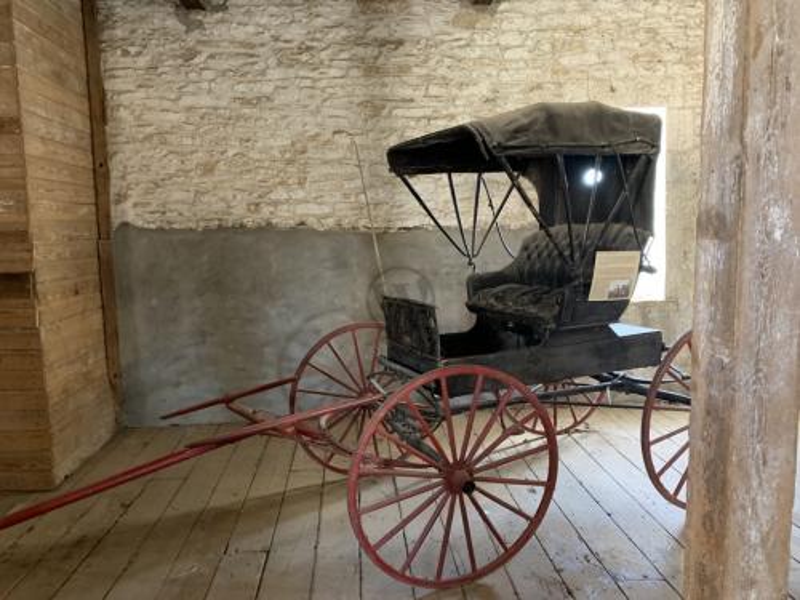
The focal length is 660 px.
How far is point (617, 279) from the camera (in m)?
3.055
